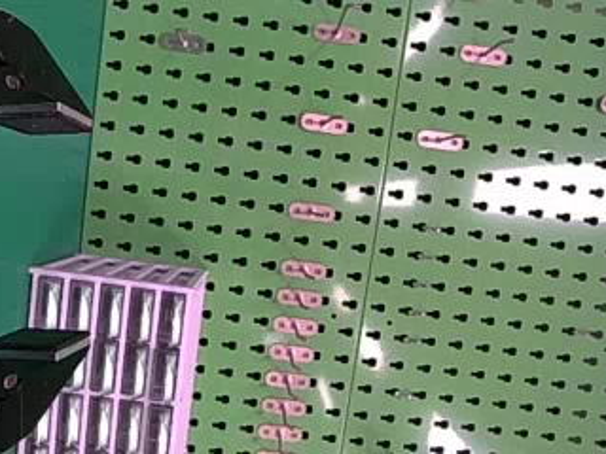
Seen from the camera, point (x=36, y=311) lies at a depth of 51.2cm.
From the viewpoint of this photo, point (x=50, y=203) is 54.1cm away.
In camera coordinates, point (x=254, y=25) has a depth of 66.3cm.
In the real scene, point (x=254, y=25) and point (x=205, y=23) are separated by 8.0cm, point to point.
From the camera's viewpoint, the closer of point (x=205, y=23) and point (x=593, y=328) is point (x=205, y=23).
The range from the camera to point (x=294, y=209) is 69.0cm.
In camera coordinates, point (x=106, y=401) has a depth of 53.3cm.
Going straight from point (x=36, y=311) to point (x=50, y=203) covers 14.9cm.
